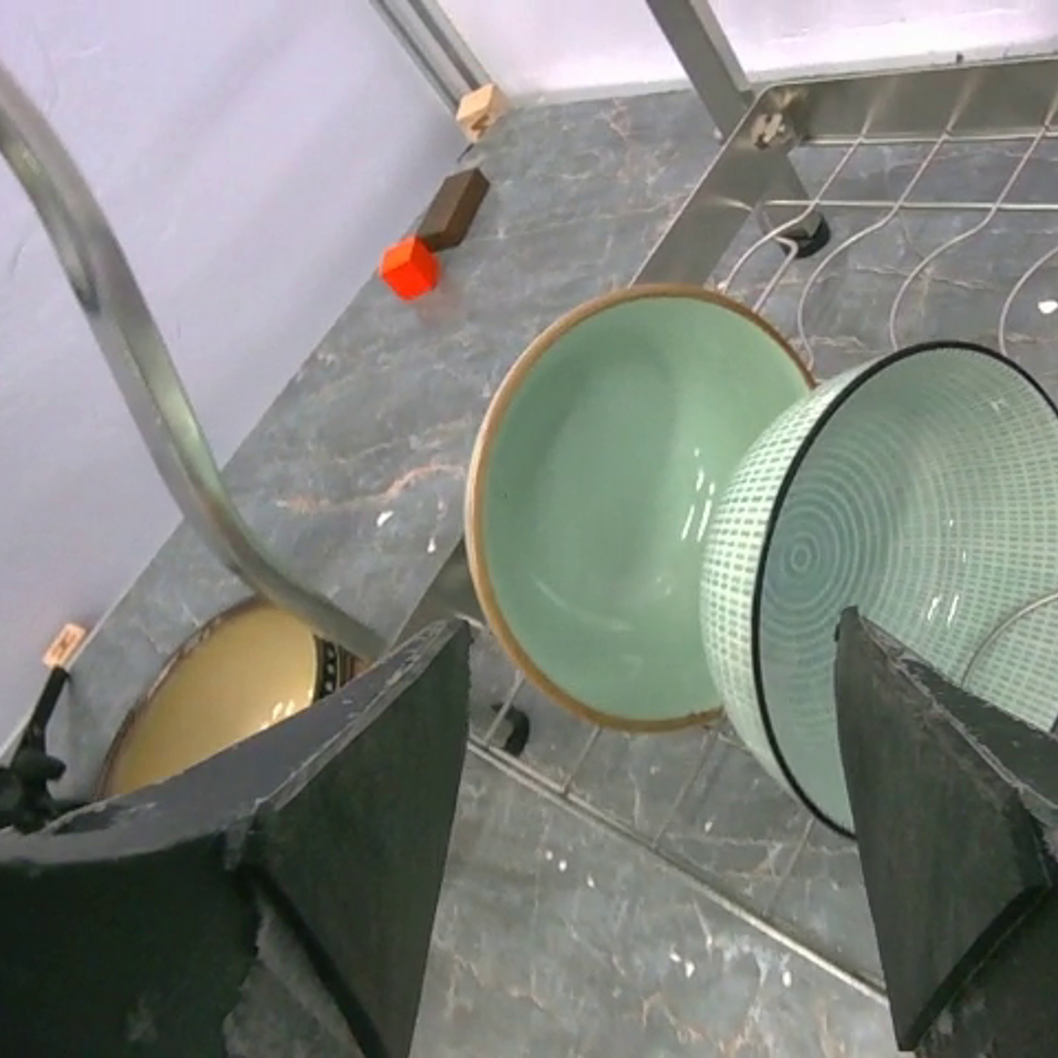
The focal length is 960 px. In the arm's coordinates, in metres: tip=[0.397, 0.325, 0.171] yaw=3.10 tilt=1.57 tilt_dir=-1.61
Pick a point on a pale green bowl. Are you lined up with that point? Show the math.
Pale green bowl: at (635, 402)
Where the gripper would land if lowered vertically: (777, 769)
Offset right in the picture: about -0.034 m
Offset up in the picture: about 0.119 m
Picture right, in the arm's axes = (cos(yaw), sin(yaw)) = (cos(3.10), sin(3.10)) = (-0.999, 0.042)
Picture up, in the arm's axes = (-sin(yaw), cos(yaw)) = (-0.042, -0.999)
Move = offset right * picture right + offset up * picture up = -0.034 * (-0.999, 0.042) + 0.119 * (-0.042, -0.999) = (0.029, -0.120) m
Target = tip + move = (0.397, 0.325) + (0.029, -0.120) = (0.426, 0.205) m
Length of the move = sqrt(0.029^2 + (-0.120)^2) = 0.123 m
Lined up (within 0.02 m)? 0.123 >= 0.02, so no
